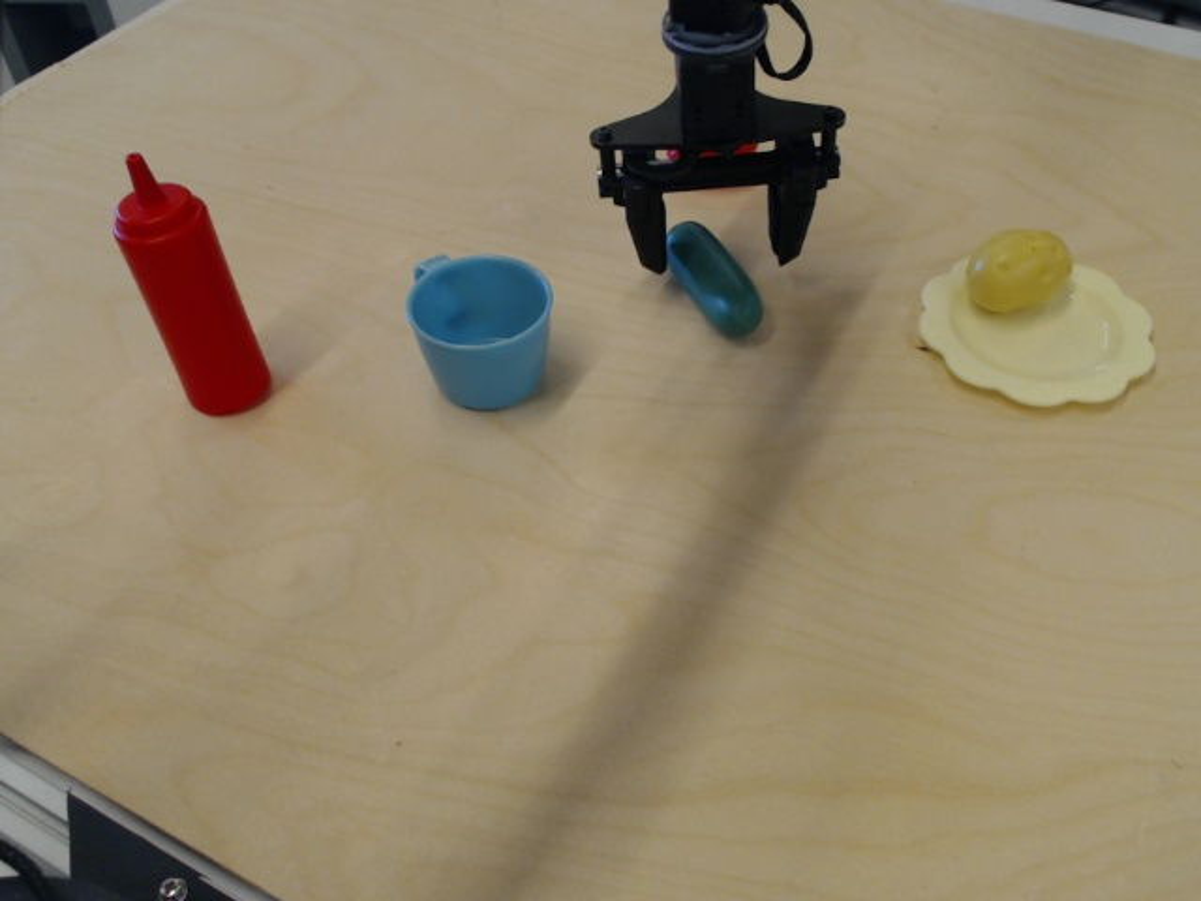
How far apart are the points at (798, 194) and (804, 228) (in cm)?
1.9
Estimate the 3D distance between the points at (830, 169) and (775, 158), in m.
0.02
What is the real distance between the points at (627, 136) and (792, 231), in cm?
8.4
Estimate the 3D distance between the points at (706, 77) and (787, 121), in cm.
4.7
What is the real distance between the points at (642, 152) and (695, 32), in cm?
6.4
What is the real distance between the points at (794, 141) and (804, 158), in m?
0.009
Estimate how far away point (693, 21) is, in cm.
42.3
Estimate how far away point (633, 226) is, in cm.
49.1
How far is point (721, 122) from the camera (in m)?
0.45
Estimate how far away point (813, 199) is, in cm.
48.1
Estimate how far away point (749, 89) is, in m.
0.44
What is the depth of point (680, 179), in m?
0.48
